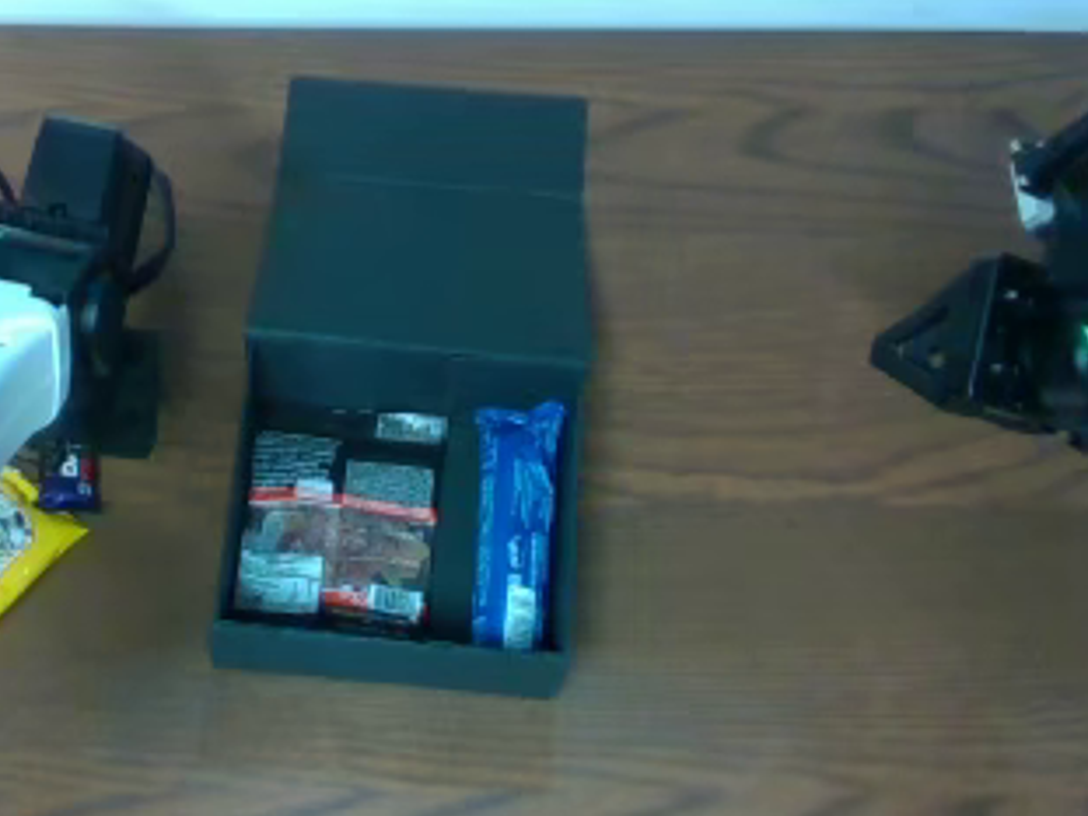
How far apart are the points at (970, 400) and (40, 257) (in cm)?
40.6
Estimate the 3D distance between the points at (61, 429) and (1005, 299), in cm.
46.2
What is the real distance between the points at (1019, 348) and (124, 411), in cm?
44.1
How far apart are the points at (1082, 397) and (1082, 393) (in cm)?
0.2
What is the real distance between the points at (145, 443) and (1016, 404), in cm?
43.0
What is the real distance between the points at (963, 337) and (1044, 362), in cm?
4.4
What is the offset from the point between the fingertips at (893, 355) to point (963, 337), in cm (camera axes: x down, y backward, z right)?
0.4, 7.8, 0.5
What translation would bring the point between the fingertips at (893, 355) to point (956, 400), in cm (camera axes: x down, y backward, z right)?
3.4, 9.0, -0.3
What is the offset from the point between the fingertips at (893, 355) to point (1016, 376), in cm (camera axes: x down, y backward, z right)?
2.4, 9.7, 2.1
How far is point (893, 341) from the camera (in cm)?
78.4
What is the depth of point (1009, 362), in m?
0.701
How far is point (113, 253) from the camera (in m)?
0.756
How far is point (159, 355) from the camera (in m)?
0.857
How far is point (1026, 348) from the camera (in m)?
0.696
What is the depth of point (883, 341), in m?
0.792
